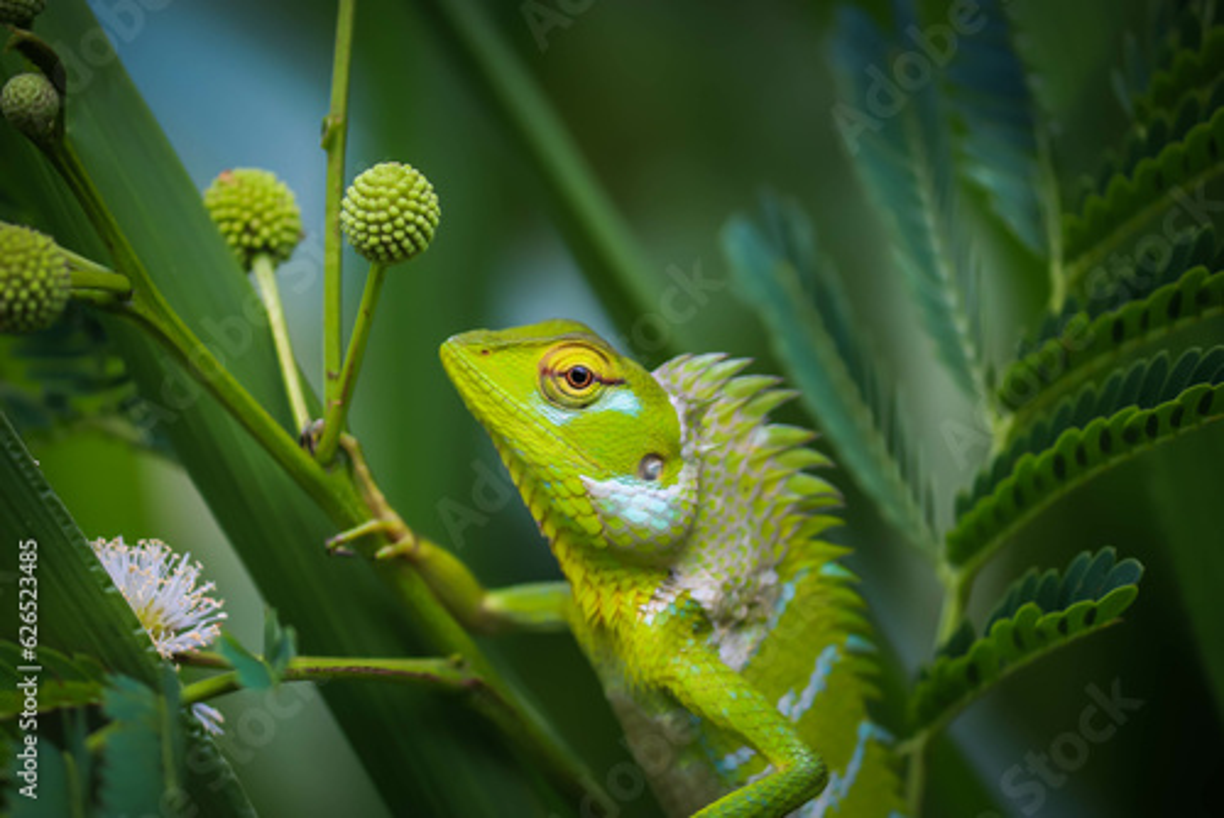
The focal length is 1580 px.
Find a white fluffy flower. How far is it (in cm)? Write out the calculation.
Pixel: (162, 593)
Edge pixels: (104, 540), (209, 642)
Size in pixels = √((209 − 104)² + (642 − 540)²) = 146 px
Real size ≈ 1.5 cm
Depth = focal length × real size ÷ size in pixels = 1580 × 1.5 ÷ 146 = 16.2 cm
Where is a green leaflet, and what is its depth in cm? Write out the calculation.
Pixel: (828, 358)
Edge pixels: (742, 216), (931, 549)
Size in pixels = √((931 − 742)² + (549 − 216)²) = 383 px
Real size ≈ 5.5 cm
Depth = focal length × real size ÷ size in pixels = 1580 × 5.5 ÷ 383 = 22.7 cm
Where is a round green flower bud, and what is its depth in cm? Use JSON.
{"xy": [390, 214], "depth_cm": 15.8}
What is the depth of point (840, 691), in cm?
20.8
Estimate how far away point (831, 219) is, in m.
0.307
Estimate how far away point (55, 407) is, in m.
0.194
